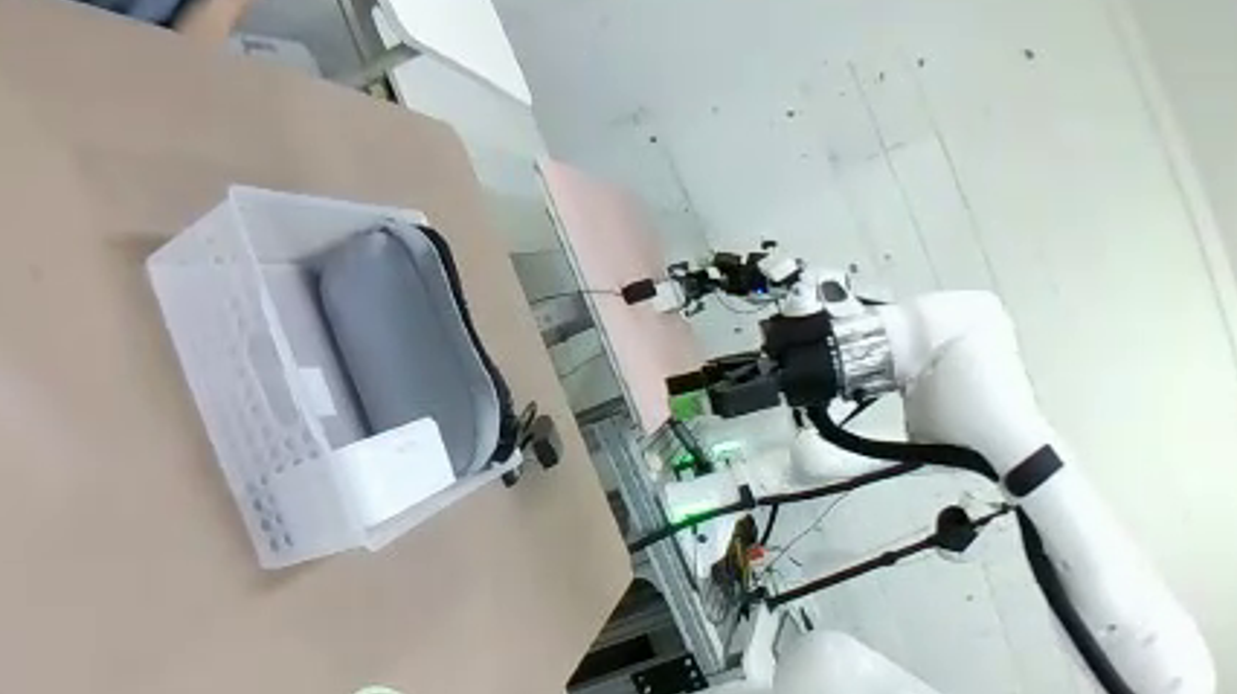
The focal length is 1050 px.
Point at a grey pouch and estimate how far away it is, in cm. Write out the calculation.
Location: (393, 306)
Edges: (366, 233), (465, 475)
Apparent size = sqrt((465 - 366)^2 + (475 - 233)^2) = 261 px
Real size: about 18.6 cm
Depth = focal length * real size / apparent size = 1050 * 18.6 / 261 = 74.8 cm
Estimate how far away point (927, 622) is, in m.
3.373
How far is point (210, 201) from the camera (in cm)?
65.2
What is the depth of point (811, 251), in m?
3.255
